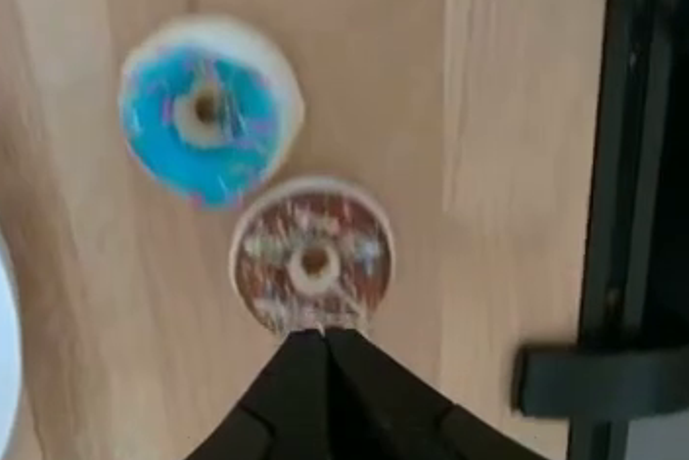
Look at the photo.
1. Estimate the tiny blue donut at pixel [210, 108]'s real width, not how big it looks in the image.
Options: 459 mm | 102 mm | 48 mm | 216 mm
48 mm
2. Taking depth into account, what's the distance between the tiny brown donut at pixel [312, 245] and the tiny blue donut at pixel [210, 108]?
Options: 144 mm | 28 mm | 83 mm | 48 mm
48 mm
3. So how far away from us is the tiny brown donut at pixel [312, 245] in this picture?
Options: 119 mm | 182 mm | 51 mm | 78 mm
182 mm
4. Range to the tiny blue donut at pixel [210, 108]?
Options: 246 mm | 169 mm | 519 mm | 357 mm
169 mm
